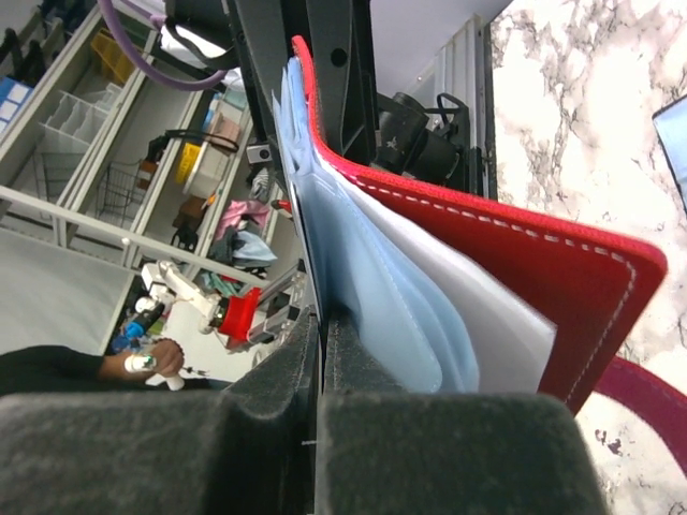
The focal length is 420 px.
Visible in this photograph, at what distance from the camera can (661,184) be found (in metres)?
0.32

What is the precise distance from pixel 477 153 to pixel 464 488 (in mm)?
553

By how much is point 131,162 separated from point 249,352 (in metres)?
1.55

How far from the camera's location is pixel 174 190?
2336mm

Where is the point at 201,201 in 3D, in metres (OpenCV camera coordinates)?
(-0.839, -0.343, 2.419)

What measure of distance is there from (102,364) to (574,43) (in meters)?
1.14

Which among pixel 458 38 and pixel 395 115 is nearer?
pixel 395 115

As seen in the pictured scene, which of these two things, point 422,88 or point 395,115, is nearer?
point 395,115

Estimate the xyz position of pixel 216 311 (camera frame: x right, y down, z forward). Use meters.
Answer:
(-0.353, 0.138, 1.137)

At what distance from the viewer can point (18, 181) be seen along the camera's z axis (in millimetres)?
2013

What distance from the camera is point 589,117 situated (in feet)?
1.31

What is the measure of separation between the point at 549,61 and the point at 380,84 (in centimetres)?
39.1

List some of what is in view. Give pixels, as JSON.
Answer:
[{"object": "light blue credit cards", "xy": [370, 295]}]

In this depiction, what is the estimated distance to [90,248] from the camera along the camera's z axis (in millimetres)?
2221

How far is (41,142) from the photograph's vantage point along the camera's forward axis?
2.07m

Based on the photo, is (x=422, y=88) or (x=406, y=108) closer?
(x=406, y=108)

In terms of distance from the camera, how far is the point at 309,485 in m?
0.07

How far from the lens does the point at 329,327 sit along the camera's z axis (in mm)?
120
